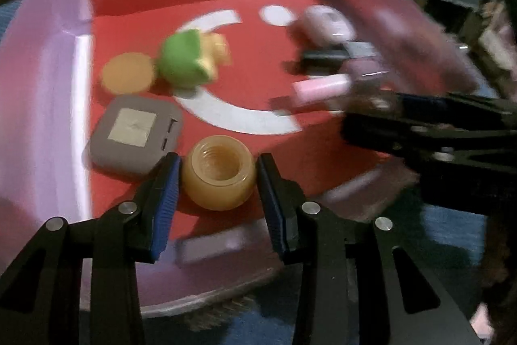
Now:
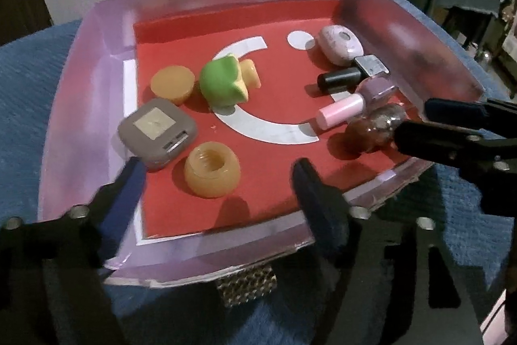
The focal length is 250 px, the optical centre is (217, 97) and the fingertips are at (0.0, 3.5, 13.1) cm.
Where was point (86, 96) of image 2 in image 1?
[28, 78]
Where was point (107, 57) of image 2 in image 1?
[58, 33]
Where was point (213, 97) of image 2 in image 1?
[174, 77]
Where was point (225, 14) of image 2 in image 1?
out of view
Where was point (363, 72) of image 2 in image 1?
[349, 55]
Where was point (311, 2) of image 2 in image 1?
out of view
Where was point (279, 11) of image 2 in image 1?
out of view
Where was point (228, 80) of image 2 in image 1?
[190, 57]
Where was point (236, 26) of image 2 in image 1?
out of view
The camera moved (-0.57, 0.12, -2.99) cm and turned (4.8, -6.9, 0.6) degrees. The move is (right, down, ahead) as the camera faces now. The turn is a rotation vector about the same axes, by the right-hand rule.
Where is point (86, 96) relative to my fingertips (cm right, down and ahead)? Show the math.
In image 1: (28, 78)
Lens distortion: too large to triangulate
Depth ≈ 17.0 cm
Right of the camera ≈ -9.9 cm
Down from the camera ≈ -0.1 cm
Offset = (right, down, depth) - fingertips = (-9.9, -0.1, 17.0) - (0.0, 3.5, 13.1) = (-9.9, -3.6, 3.9) cm
Between the fingers? no
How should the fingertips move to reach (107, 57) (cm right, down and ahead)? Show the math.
In image 1: (58, 33)
Lens distortion: too large to triangulate
Depth ≈ 24.9 cm
Right of the camera ≈ -11.9 cm
Down from the camera ≈ -4.3 cm
Offset = (right, down, depth) - fingertips = (-11.9, -4.3, 24.9) - (0.0, 3.5, 13.1) = (-11.9, -7.8, 11.8) cm
Between the fingers? no
